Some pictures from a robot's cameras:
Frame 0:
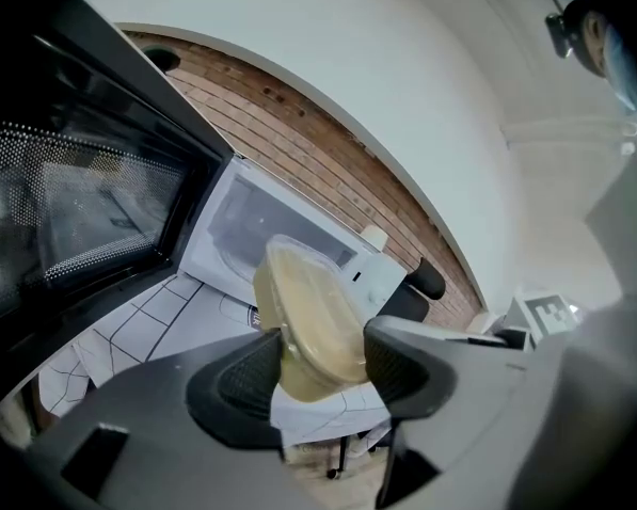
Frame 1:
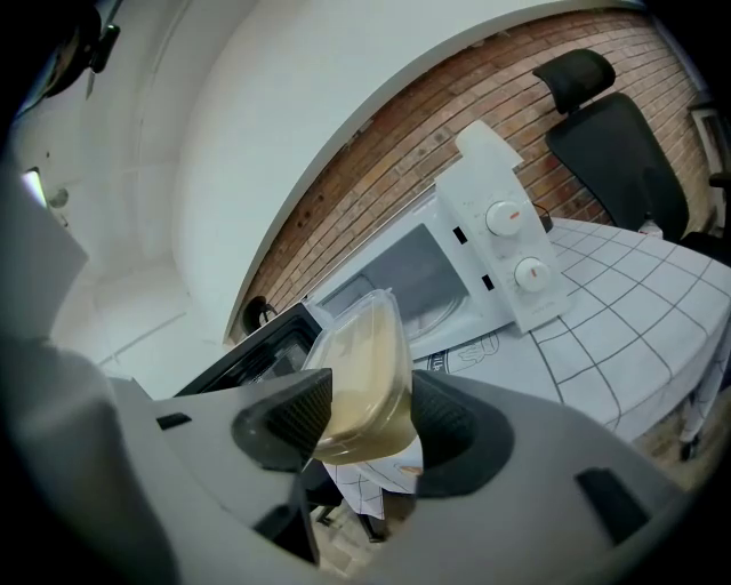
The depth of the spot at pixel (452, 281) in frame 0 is 121.9 centimetres.
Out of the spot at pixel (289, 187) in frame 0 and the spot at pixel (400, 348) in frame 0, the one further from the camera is the spot at pixel (289, 187) in frame 0.
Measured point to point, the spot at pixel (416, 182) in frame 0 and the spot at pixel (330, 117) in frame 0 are 52.1 centimetres apart.
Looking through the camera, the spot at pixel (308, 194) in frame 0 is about 70.6 centimetres away.
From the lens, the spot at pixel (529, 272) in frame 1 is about 15.6 centimetres away.
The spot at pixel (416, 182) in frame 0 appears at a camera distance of 67.6 centimetres.
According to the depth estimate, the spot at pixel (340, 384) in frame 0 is 8.4 centimetres from the camera.
